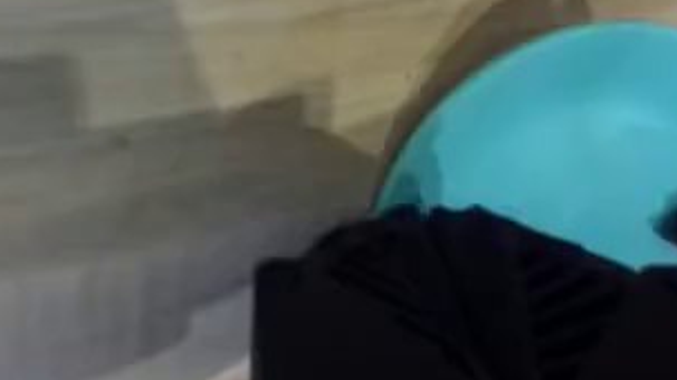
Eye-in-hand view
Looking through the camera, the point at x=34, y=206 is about 0.134 m away.
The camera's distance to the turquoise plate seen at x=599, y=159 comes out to 0.206 m.
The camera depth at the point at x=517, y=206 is 0.202 m.
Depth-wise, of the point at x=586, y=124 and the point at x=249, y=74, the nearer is the point at x=249, y=74.
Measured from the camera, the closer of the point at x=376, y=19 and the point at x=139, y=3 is the point at x=139, y=3.
